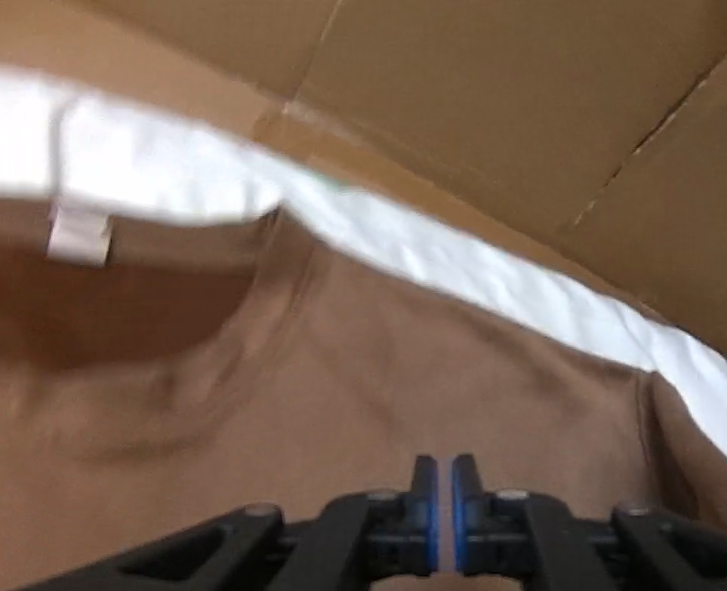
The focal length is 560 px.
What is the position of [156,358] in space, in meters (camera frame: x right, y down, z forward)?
(-0.074, 0.021, 0.189)

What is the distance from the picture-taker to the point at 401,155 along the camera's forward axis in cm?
36.7

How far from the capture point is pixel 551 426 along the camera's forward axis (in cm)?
24.4

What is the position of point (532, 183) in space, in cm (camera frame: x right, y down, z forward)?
(11.0, -7.5, 35.4)

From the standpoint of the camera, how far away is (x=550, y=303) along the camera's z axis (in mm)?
310

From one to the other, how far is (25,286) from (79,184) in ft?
0.206

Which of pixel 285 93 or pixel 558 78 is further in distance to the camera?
pixel 285 93

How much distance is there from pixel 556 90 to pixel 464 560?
0.965ft

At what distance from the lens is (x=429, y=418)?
0.731 feet

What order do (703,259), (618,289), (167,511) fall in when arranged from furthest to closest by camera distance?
(618,289) > (703,259) > (167,511)

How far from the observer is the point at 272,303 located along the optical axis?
0.226 m

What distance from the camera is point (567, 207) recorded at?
356mm

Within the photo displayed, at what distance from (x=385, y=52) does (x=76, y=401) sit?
0.269 metres

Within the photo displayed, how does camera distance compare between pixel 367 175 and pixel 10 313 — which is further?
pixel 367 175

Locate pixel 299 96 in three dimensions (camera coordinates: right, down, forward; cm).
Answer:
(-4.6, -13.4, 36.1)

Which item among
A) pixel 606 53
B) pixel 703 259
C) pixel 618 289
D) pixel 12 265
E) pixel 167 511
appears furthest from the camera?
pixel 618 289

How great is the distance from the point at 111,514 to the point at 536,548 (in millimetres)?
129

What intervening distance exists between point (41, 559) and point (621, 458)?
254 mm

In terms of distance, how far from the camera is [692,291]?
0.361 meters

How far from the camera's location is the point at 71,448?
0.153m

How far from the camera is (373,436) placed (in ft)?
0.681

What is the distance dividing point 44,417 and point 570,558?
15.6cm

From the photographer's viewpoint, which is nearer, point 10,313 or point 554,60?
point 10,313
